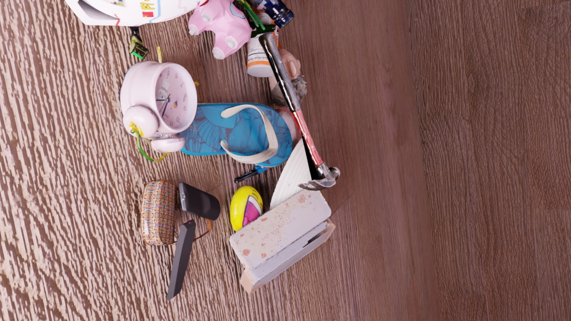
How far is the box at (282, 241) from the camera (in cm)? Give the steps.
Opposite edges: (242, 263), (329, 207)
True span ≈ 20.1 cm
Span in the image = √((329 − 242)² + (263 − 207)²) = 103 px
Focal length ≈ 490 px
Depth = focal length × true span ÷ span in the image = 490 × 20.1 ÷ 103 = 95.6 cm
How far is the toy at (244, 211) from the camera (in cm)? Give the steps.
Opposite edges: (241, 186), (241, 229)
True span ≈ 8.0 cm
Span in the image = 229 − 186 = 43 px
Depth = focal length × true span ÷ span in the image = 490 × 8.0 ÷ 43 = 91.2 cm
